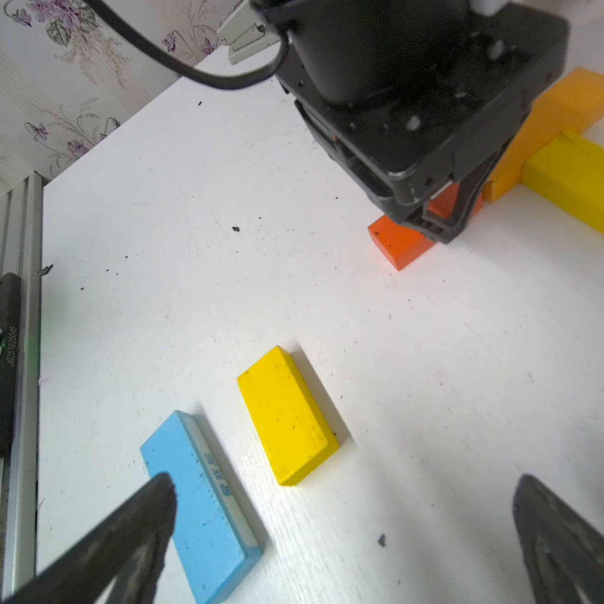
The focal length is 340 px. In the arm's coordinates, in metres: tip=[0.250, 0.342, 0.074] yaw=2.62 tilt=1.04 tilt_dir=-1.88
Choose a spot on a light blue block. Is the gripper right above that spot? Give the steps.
Light blue block: at (214, 539)
Going straight down, the gripper lands at: (389, 502)
Offset right in the image ≈ -0.079 m
Offset up in the image ≈ -0.014 m
Image right, in the arm's axes = (cos(yaw), sin(yaw)) = (cos(2.62), sin(2.62)) = (-0.867, 0.498)
Image up, in the arm's axes = (-sin(yaw), cos(yaw)) = (-0.498, -0.867)
Move = offset right × image right + offset up × image up = -0.079 × (-0.867, 0.498) + (-0.014) × (-0.498, -0.867) = (0.075, -0.027) m
New position = tip + move = (0.250, 0.342) + (0.075, -0.027) = (0.325, 0.315) m
Distance to move = √(0.075² + (-0.027)²) = 0.080 m
Lined up (within 0.02 m)? 0.080 ≥ 0.02, so no
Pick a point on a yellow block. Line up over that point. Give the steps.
Yellow block: at (295, 433)
Going straight down, the gripper lands at: (389, 502)
Offset right in the image ≈ -0.041 m
Offset up in the image ≈ 0.027 m
Image right, in the arm's axes = (cos(yaw), sin(yaw)) = (cos(2.62), sin(2.62)) = (-0.867, 0.498)
Image up, in the arm's axes = (-sin(yaw), cos(yaw)) = (-0.498, -0.867)
Move = offset right × image right + offset up × image up = -0.041 × (-0.867, 0.498) + 0.027 × (-0.498, -0.867) = (0.022, -0.044) m
New position = tip + move = (0.250, 0.342) + (0.022, -0.044) = (0.272, 0.298) m
Distance to move = √(0.022² + (-0.044)²) = 0.049 m
Lined up before the move (within 0.02 m)? 0.049 ≥ 0.02, so no
